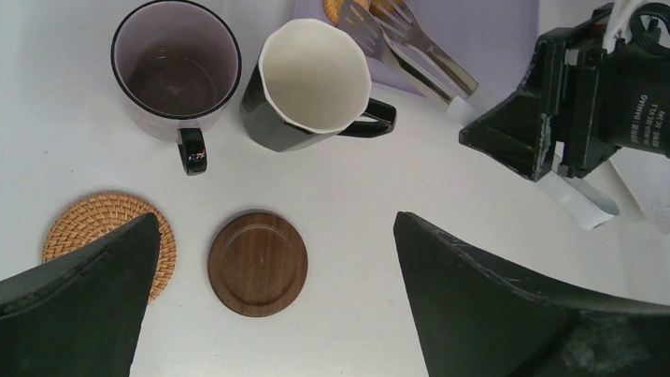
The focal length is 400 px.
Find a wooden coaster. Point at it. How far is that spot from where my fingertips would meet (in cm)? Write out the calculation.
Where the fingertips would meet: at (277, 222), depth ≈ 14.9 cm
Wooden coaster: at (258, 263), depth ≈ 35.3 cm
Forward = object depth - fingertip depth = 35.3 - 14.9 = 20.4 cm
Right of the fingertips ≈ -1.9 cm
Down from the fingertips ≈ 6.1 cm
Total distance = √(forward² + right² + down²) = √(20.4² + (-1.9)² + 6.1²) = 21.4 cm
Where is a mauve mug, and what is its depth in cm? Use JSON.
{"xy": [177, 69], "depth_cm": 35.7}
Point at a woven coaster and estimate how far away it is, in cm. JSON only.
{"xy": [93, 224], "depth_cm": 32.1}
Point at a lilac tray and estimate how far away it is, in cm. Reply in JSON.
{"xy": [481, 4], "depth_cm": 48.0}
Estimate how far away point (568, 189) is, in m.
0.268
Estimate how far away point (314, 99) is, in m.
0.329
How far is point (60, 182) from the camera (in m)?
0.322
